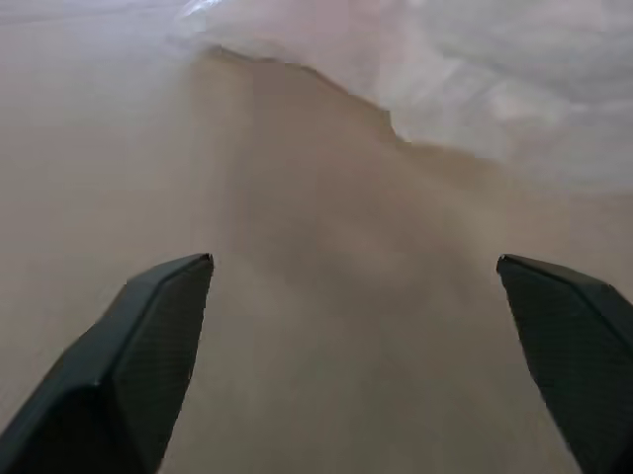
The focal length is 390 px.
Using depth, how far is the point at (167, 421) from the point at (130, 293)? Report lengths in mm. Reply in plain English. The point at (130, 293) lies at a distance from the point at (167, 421) of about 24 mm.
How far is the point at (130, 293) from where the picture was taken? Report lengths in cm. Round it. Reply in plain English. The depth of the point at (130, 293) is 7 cm.
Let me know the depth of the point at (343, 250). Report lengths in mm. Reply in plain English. The estimated depth of the point at (343, 250) from the camera is 133 mm.
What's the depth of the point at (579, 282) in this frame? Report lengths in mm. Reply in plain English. Measured from the camera, the point at (579, 282) is 74 mm away.
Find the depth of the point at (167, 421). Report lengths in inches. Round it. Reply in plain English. The depth of the point at (167, 421) is 3 in.
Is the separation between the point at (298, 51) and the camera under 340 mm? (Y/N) Y
